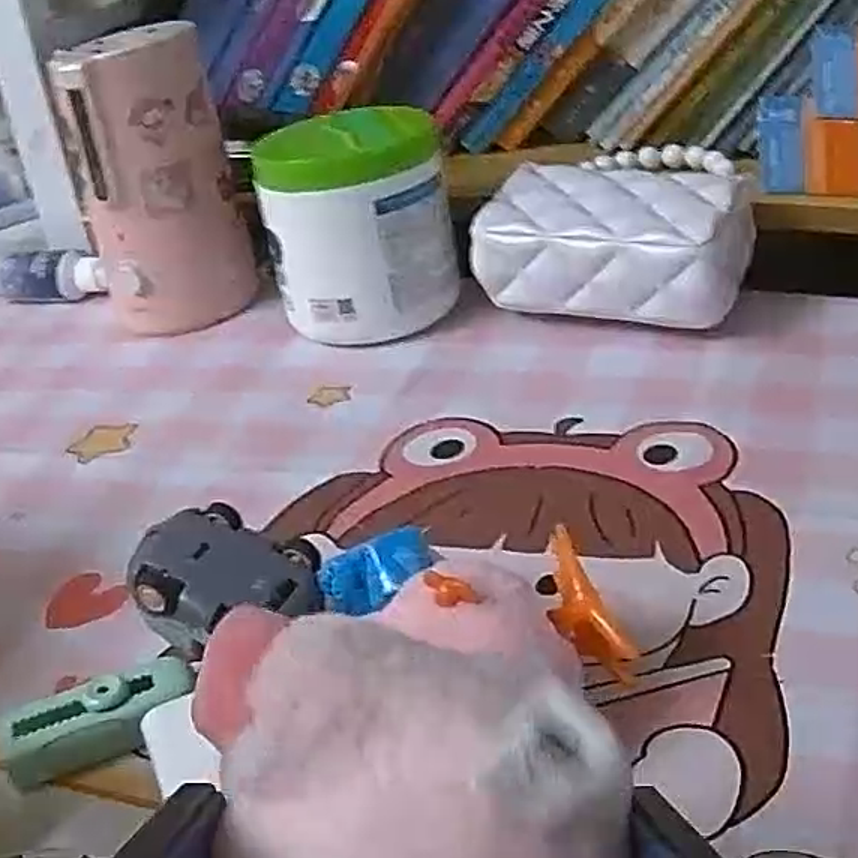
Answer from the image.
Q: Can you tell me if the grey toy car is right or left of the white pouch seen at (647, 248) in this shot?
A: Left.
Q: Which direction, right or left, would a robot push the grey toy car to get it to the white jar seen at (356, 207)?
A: Right.
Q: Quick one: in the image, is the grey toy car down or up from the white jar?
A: Down.
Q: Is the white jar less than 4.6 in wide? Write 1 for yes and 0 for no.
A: 1
